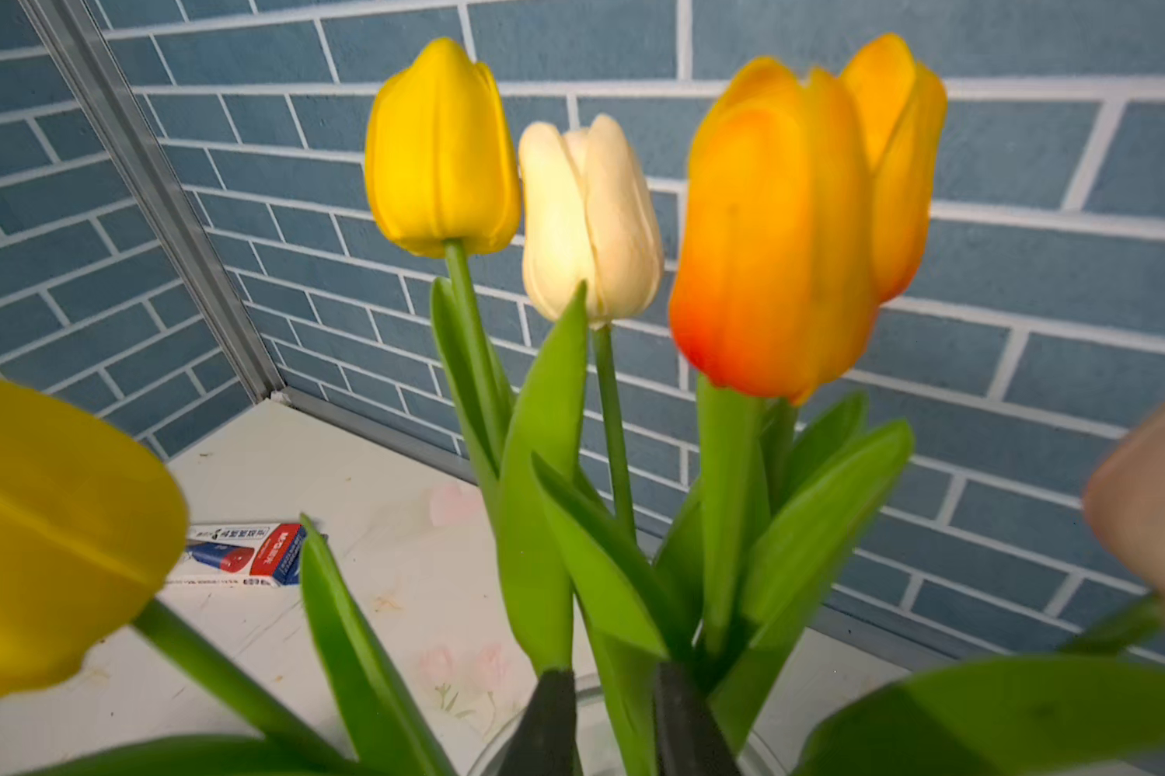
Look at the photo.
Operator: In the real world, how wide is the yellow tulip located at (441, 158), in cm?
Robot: 3.1
